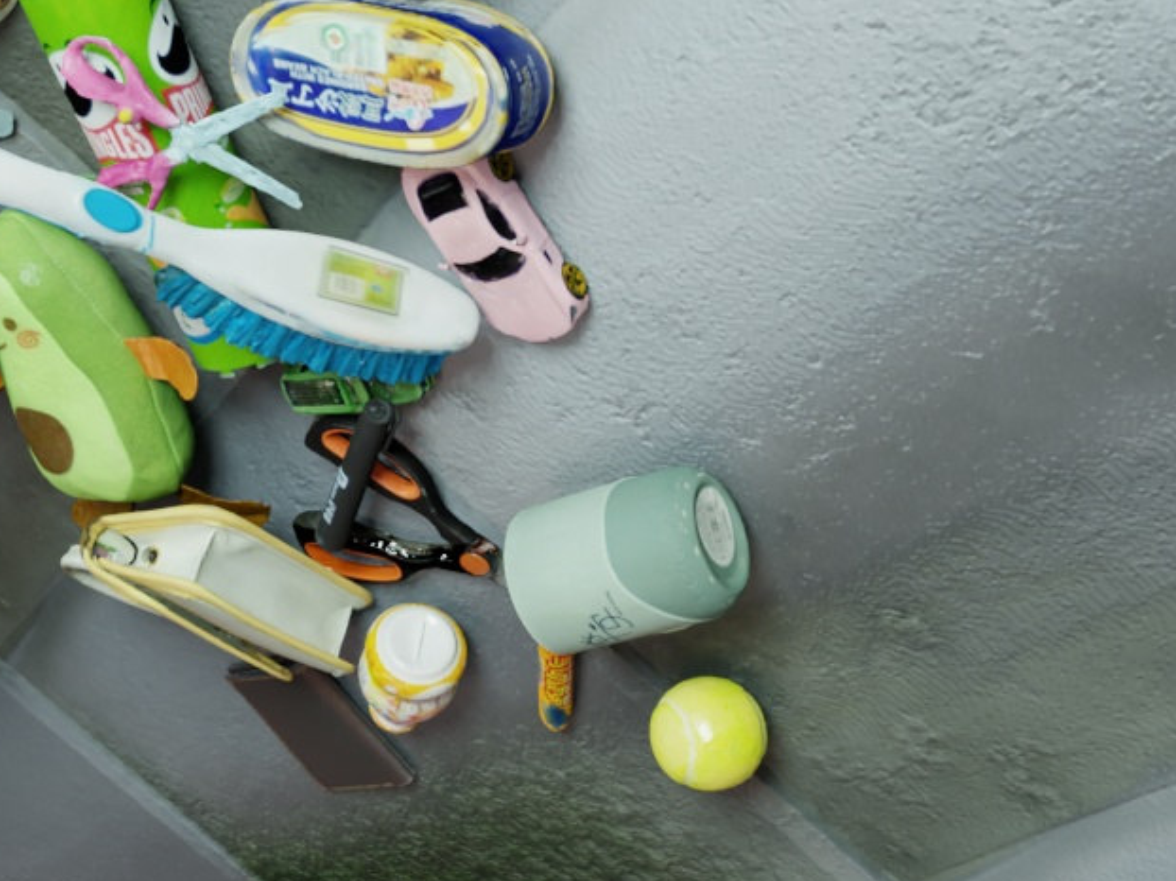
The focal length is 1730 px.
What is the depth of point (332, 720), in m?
1.201
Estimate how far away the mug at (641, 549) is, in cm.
92.0
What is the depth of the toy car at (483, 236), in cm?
85.8
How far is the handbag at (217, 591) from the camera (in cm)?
109.0
